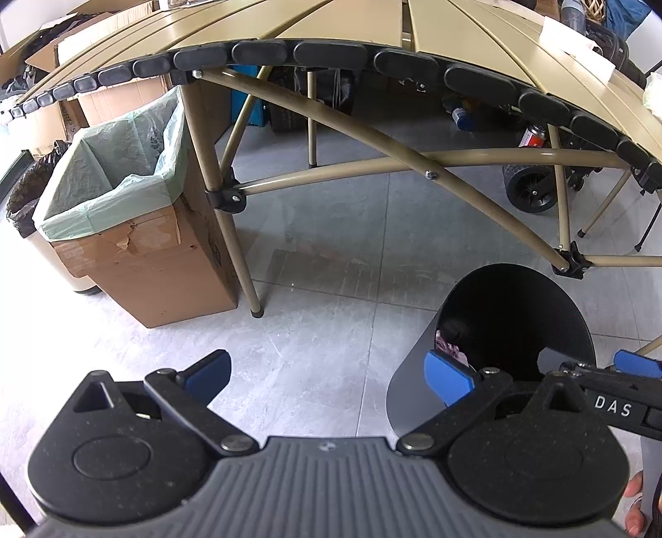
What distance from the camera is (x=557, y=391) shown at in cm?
7.3

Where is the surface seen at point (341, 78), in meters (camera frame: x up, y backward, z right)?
(0.449, -0.597, 0.029)

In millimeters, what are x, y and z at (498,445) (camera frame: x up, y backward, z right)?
(-37, -52, 37)

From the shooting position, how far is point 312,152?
731 mm

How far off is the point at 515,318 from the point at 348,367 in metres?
0.29

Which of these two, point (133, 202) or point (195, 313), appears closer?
point (133, 202)

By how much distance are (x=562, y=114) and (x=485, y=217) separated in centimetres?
70.0

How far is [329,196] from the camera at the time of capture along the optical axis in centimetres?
73.1

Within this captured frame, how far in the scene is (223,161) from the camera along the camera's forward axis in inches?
12.54

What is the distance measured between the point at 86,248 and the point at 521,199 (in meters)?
0.93

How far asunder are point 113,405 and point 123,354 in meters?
0.60

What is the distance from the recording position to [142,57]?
10.7 centimetres

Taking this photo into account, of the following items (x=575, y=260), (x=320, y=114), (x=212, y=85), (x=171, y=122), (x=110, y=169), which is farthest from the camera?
(x=212, y=85)

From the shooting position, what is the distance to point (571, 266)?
265 mm

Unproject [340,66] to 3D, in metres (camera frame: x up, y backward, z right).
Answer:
(0.083, -0.102, 0.005)

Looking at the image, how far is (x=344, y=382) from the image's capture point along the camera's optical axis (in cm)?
51.2

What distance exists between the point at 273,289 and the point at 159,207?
0.32m

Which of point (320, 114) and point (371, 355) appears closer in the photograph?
point (320, 114)

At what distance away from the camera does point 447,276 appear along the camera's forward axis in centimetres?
62.3

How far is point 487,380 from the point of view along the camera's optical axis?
85 mm

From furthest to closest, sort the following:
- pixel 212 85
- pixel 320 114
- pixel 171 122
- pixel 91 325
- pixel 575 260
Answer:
pixel 212 85 > pixel 91 325 > pixel 171 122 > pixel 575 260 > pixel 320 114

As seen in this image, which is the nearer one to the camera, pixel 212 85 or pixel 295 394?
pixel 295 394

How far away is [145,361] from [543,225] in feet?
3.38
